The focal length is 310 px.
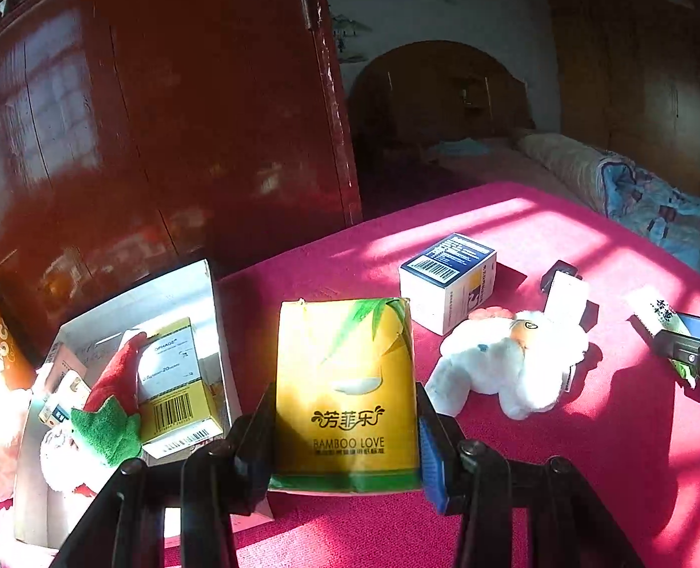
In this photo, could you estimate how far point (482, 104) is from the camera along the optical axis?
184.8cm

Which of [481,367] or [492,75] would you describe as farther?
[492,75]

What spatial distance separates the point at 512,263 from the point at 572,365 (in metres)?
0.201

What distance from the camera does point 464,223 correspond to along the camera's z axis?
410 millimetres

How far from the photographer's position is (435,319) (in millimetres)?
246

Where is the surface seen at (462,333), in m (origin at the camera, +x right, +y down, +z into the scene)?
(0.080, 0.034, 0.205)

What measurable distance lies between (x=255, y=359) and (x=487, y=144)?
2.111 meters

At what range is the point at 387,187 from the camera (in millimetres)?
1272

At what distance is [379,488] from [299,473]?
26 mm

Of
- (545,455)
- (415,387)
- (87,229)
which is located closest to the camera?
(415,387)

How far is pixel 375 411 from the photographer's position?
0.092m

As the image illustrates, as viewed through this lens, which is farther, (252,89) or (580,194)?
(580,194)

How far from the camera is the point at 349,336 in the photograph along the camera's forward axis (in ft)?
0.350

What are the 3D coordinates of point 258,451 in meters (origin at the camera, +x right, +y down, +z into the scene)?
(-0.026, 0.046, 0.074)

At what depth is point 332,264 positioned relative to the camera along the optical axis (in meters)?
0.370

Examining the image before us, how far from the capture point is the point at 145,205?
0.299m

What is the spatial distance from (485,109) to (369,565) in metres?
2.510

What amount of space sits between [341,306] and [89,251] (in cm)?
36.6

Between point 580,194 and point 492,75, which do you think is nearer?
point 580,194

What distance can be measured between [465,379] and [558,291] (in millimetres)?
107

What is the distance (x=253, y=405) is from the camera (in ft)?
0.715

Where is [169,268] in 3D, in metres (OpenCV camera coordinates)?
(-0.233, -0.024, 0.349)

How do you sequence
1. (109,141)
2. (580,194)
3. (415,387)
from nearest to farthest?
(415,387) → (109,141) → (580,194)
